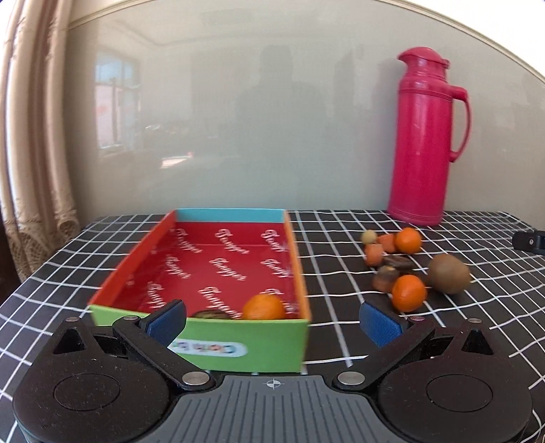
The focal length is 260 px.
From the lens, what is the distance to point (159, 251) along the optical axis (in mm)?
320

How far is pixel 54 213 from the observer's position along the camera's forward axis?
49.5 centimetres

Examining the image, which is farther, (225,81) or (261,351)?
(225,81)

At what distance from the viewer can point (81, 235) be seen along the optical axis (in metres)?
0.43

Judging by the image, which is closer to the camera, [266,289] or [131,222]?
[266,289]

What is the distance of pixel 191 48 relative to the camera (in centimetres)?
47.9

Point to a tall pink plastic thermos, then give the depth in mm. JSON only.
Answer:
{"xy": [421, 135], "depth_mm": 457}

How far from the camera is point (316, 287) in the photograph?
30.5 centimetres

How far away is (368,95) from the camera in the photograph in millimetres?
530

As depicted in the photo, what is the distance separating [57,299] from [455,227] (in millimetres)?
736

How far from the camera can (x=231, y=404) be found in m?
0.05

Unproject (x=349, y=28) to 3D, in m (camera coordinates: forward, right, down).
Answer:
(0.472, 0.175, -0.449)

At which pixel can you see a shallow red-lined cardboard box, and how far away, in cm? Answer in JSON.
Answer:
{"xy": [217, 273], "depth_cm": 32.4}

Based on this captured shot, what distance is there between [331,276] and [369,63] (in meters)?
0.49

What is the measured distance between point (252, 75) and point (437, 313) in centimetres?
54.7

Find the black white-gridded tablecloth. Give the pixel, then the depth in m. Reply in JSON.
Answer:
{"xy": [345, 277], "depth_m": 0.323}

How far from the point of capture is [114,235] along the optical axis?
436mm

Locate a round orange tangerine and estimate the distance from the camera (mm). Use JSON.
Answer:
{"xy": [263, 307], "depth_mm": 209}

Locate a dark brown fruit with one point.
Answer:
(212, 315)

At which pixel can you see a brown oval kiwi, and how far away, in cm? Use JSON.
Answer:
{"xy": [448, 273], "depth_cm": 26.0}

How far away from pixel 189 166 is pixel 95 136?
0.27 meters

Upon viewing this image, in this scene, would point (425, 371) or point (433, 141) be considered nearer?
point (425, 371)

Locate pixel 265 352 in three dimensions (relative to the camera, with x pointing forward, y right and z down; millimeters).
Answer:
(173, -5, 93)
